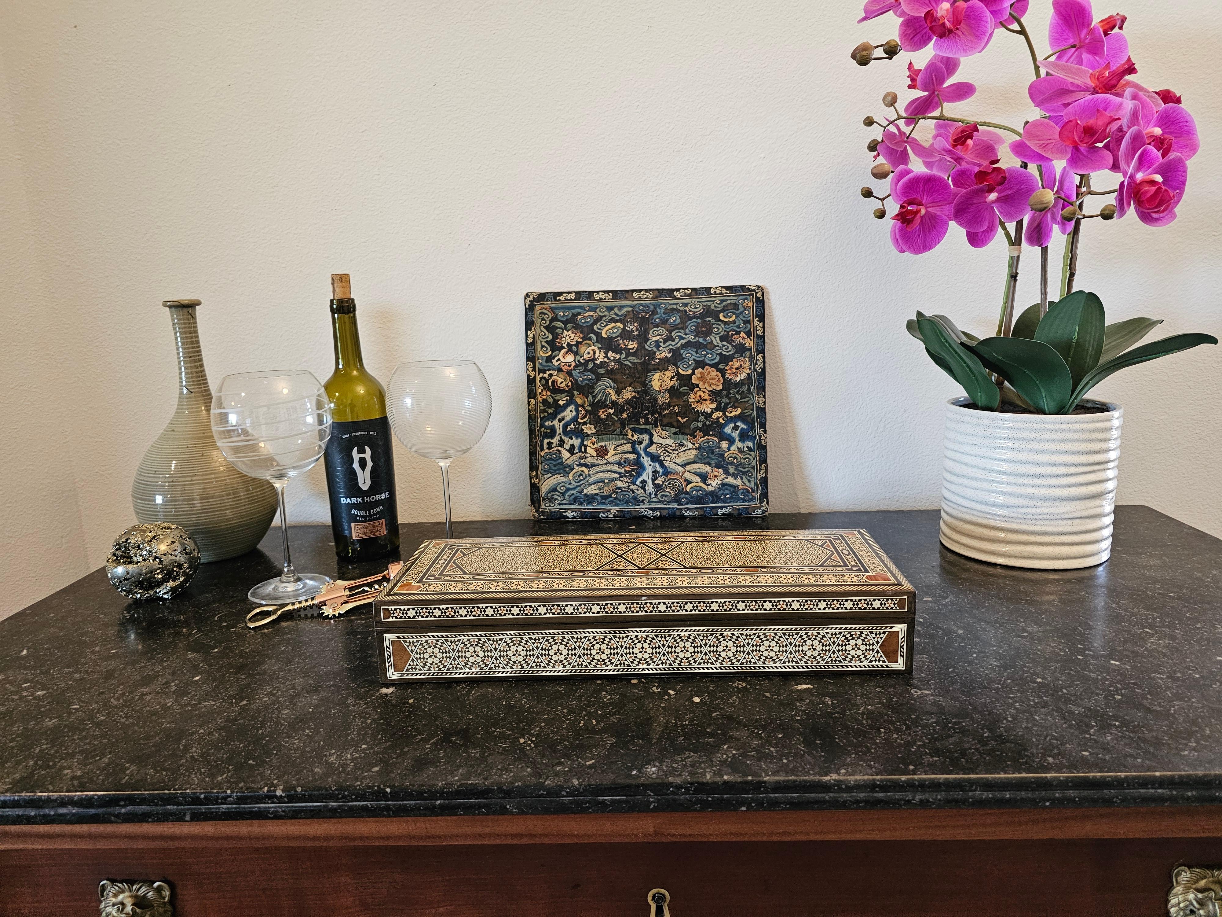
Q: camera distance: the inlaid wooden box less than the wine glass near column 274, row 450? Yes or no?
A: yes
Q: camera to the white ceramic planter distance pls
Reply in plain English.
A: The camera is 91.8 cm from the white ceramic planter.
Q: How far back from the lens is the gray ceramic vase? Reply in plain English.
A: 102.3 cm from the camera.
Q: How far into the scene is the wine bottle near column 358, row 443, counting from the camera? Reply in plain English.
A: The camera is 98.6 cm from the wine bottle near column 358, row 443.
